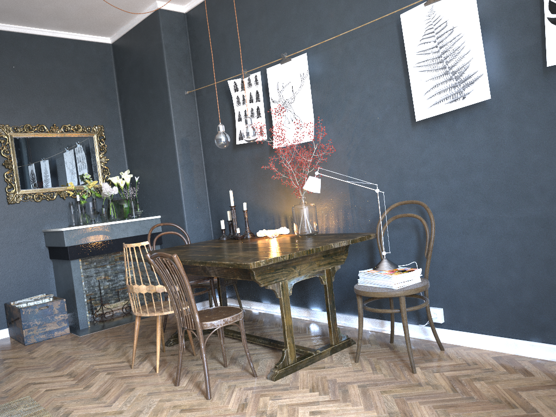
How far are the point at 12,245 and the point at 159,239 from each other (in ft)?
4.56

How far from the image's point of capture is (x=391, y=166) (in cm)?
323

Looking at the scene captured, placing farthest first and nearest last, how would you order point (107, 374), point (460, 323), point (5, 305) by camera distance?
point (5, 305) > point (107, 374) > point (460, 323)

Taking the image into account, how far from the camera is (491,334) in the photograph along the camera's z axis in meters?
2.85

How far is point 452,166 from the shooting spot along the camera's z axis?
2908 millimetres

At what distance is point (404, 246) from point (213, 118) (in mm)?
2361

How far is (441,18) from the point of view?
275cm

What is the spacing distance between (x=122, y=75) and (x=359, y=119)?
3.11 metres

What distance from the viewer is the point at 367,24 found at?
3.23m

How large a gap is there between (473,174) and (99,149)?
3975 mm

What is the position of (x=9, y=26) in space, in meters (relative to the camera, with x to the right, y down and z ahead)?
(-2.63, -1.86, 4.71)

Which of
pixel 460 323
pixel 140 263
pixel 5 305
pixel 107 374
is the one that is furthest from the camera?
pixel 140 263

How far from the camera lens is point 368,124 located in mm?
3322

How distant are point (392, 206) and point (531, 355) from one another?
1.16m

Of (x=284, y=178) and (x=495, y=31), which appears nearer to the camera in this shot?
(x=495, y=31)

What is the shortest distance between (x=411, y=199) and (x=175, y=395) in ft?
6.17

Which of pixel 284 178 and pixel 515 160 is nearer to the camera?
pixel 515 160

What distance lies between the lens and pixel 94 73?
5.28 meters

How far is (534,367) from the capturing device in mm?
2516

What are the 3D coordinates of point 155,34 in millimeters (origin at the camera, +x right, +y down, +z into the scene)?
(-1194, -1773, 4696)

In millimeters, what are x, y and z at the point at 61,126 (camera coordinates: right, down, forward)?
(-2262, -933, 5021)

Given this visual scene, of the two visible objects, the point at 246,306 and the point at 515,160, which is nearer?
the point at 515,160

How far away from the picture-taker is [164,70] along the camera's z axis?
15.2 feet
